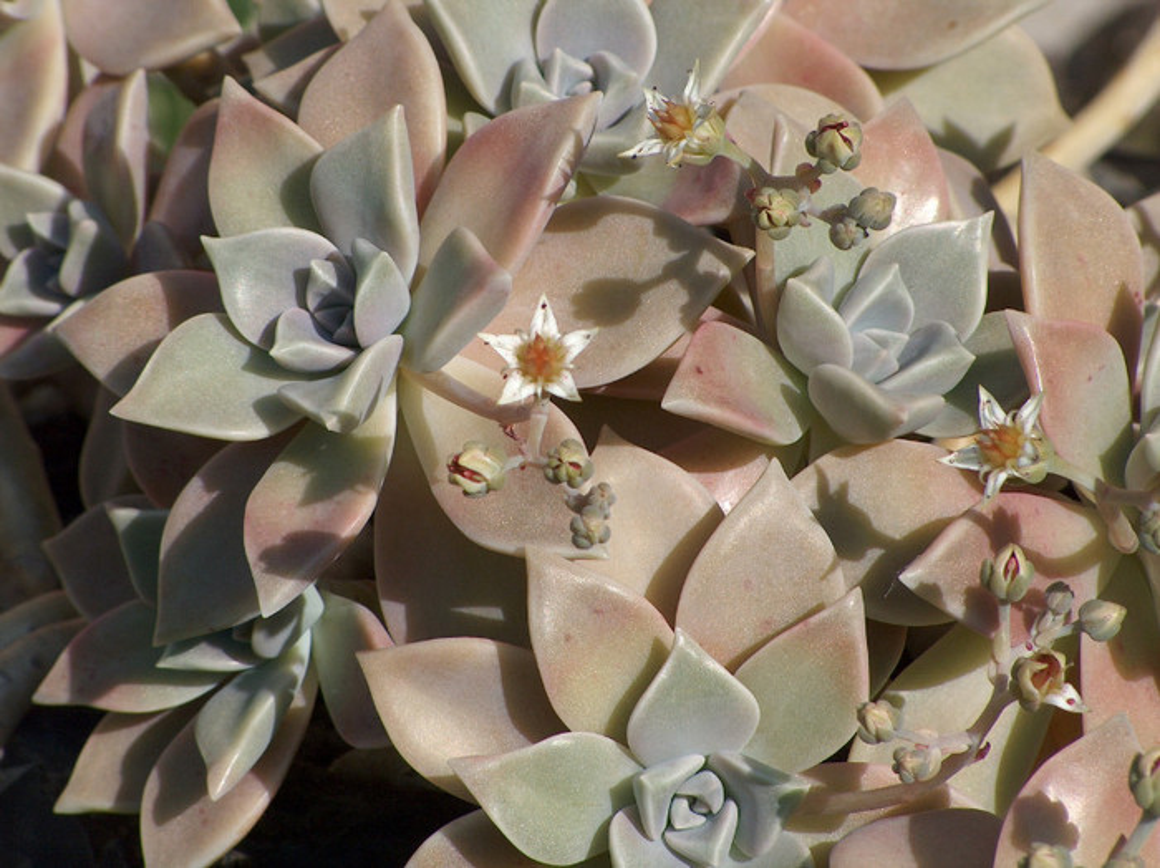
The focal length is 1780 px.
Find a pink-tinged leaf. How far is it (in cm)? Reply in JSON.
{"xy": [617, 282], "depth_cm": 28.4}
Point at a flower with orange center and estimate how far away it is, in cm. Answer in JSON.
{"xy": [539, 358], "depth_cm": 25.0}
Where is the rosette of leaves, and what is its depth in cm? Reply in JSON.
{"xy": [194, 689], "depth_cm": 30.6}
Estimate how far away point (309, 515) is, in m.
0.274
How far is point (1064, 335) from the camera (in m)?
0.279
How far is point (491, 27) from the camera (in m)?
0.303
